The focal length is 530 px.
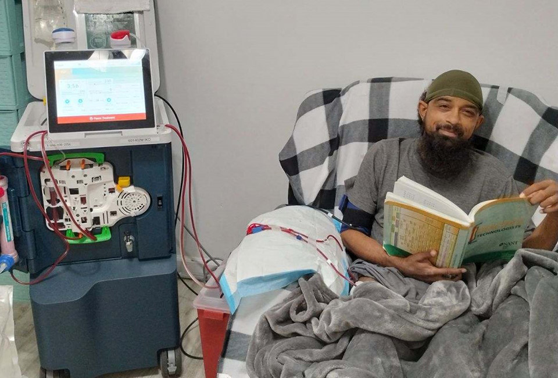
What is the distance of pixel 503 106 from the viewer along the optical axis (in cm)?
157

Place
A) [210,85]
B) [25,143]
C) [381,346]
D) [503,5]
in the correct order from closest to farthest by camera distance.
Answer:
[381,346], [25,143], [503,5], [210,85]

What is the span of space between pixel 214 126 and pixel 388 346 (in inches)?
45.7

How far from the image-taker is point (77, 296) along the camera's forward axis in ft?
4.86

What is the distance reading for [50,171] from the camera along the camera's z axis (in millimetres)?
1412

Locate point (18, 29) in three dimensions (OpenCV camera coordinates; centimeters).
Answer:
(-83, -51, 170)

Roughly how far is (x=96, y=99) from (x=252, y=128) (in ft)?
2.20

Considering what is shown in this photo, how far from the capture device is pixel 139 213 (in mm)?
1565

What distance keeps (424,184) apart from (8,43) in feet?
4.38

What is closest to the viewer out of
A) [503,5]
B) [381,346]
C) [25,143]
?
[381,346]

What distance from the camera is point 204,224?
218 centimetres

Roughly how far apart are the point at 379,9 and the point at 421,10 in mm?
130

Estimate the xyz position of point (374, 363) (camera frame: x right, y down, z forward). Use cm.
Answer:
(19, 34, 104)

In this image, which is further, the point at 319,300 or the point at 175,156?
the point at 175,156

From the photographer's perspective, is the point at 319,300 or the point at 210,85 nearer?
the point at 319,300

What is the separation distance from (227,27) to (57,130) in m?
0.74

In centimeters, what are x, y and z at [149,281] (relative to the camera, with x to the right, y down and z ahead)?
(-38, 27, 156)

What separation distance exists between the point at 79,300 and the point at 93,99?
0.56 meters

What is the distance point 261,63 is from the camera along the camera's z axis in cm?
188

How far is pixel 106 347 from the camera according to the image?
1.59 metres

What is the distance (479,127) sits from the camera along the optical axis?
1599 mm

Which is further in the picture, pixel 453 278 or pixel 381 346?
pixel 453 278

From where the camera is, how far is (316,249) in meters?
1.39
